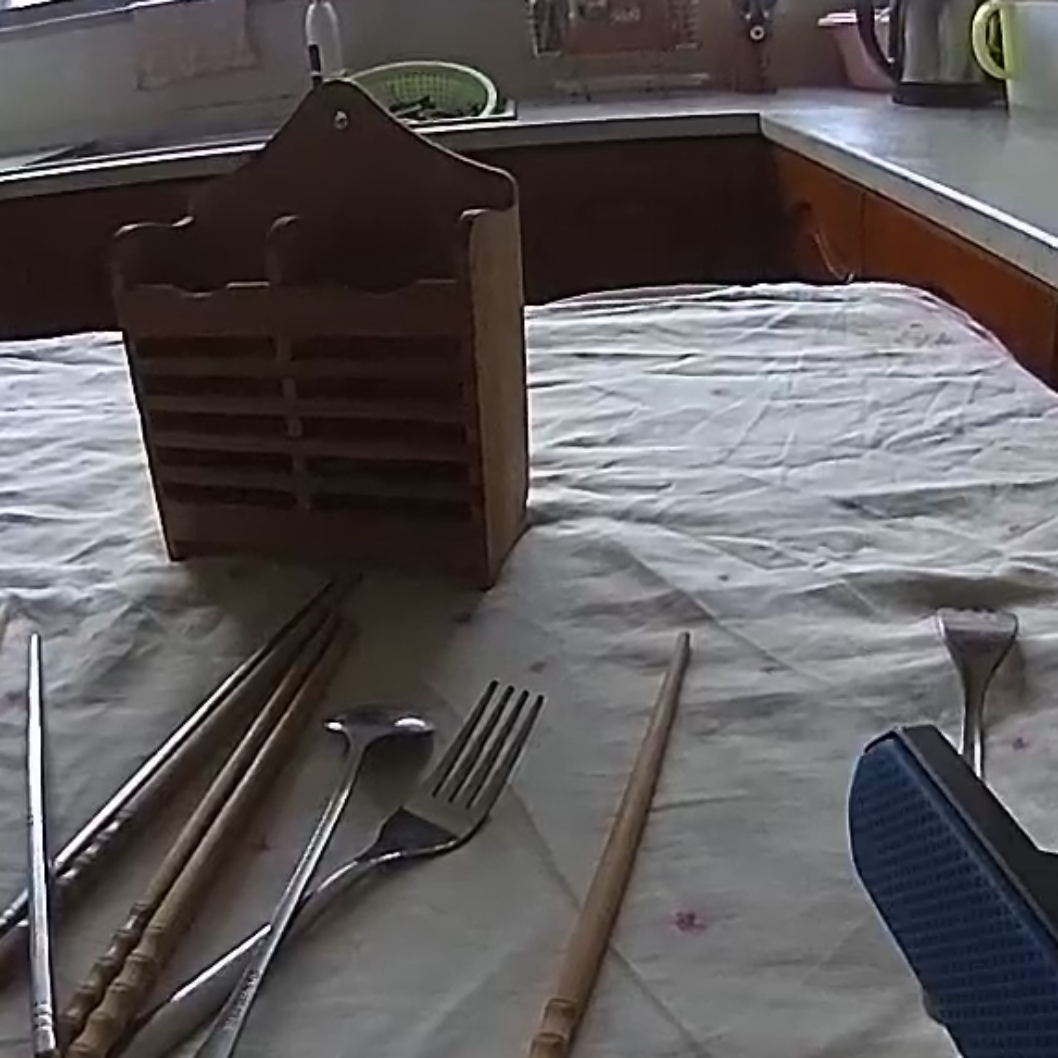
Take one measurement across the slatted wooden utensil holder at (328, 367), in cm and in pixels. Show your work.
True size ≈ 19.3 cm
Opposite edges: (313, 90), (324, 564)
Size in pixels = √((324 − 313)² + (564 − 90)²) = 474 px
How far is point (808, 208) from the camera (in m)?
1.29
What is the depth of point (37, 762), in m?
0.33
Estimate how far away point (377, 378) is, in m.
0.41
